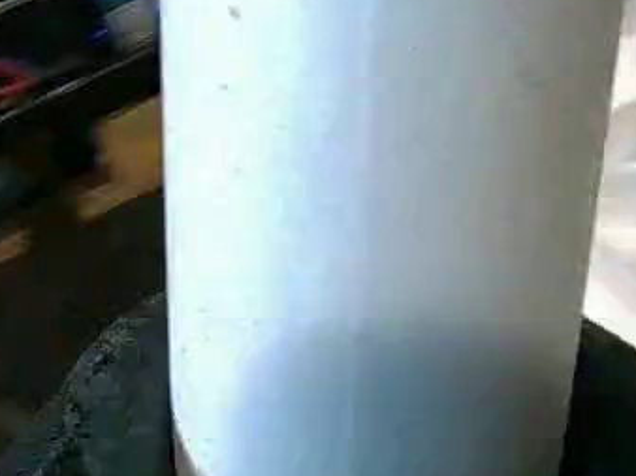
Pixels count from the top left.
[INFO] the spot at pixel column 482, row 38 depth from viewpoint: 0.056 m.
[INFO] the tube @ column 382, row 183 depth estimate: 0.058 m.
